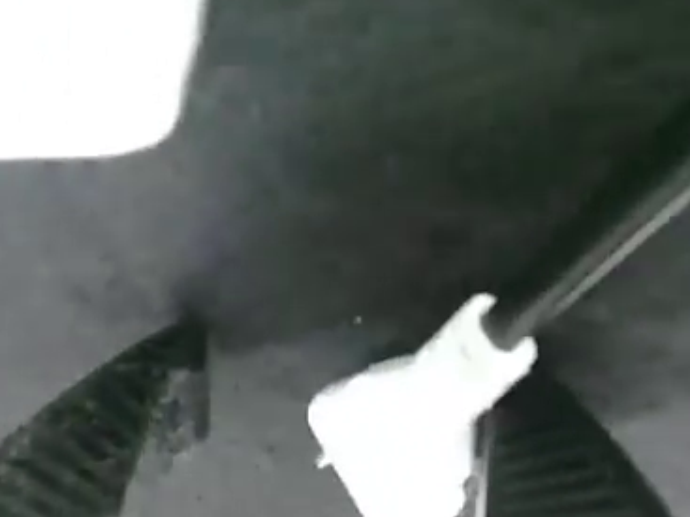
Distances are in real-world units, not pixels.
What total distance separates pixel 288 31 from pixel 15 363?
0.289ft

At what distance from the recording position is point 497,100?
2.79 inches

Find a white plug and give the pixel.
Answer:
(401, 444)

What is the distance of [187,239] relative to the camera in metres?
0.094

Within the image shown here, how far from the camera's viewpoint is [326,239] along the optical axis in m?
0.092

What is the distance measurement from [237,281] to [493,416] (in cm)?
3.5

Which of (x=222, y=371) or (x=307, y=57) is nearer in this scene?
(x=307, y=57)

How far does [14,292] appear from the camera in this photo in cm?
10.9

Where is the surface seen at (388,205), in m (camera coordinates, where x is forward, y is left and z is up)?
(0.086, -0.004, 0.005)

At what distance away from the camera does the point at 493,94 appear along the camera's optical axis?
2.77 inches

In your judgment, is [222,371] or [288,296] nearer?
[288,296]

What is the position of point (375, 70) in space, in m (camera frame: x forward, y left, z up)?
(0.068, -0.002, 0.015)

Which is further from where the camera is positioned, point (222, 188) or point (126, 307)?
point (126, 307)

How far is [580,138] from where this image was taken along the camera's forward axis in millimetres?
75

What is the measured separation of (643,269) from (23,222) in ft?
0.221

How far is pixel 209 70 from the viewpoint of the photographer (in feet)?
0.226

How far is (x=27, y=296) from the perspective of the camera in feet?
0.357

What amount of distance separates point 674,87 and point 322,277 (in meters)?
0.045
